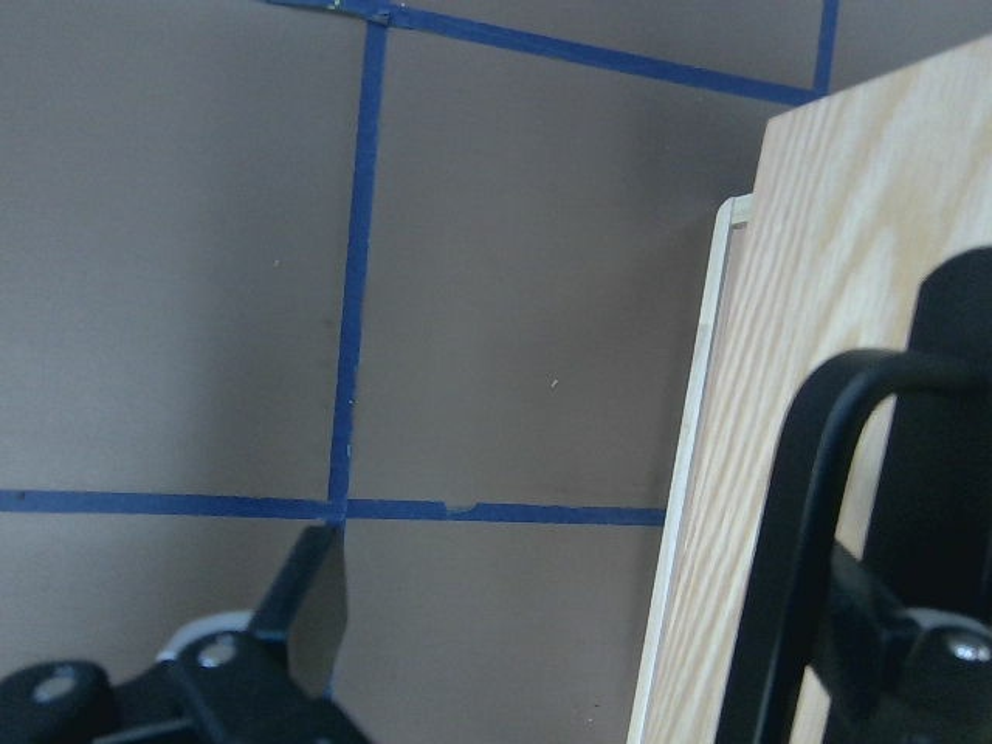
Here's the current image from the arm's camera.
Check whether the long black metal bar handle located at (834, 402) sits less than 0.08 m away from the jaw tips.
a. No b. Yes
b. Yes
